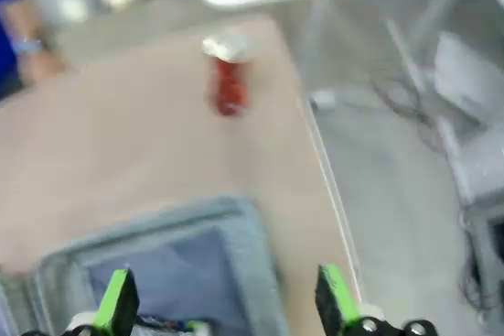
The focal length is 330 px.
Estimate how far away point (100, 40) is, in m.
1.75
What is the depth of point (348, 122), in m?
1.41
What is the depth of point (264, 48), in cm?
49.8
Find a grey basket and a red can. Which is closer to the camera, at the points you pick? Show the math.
Grey basket: at (62, 282), depth ~ 41.5 cm
Red can: at (227, 48), depth ~ 37.0 cm
Comparison: 37.0 < 41.5
Closer: red can
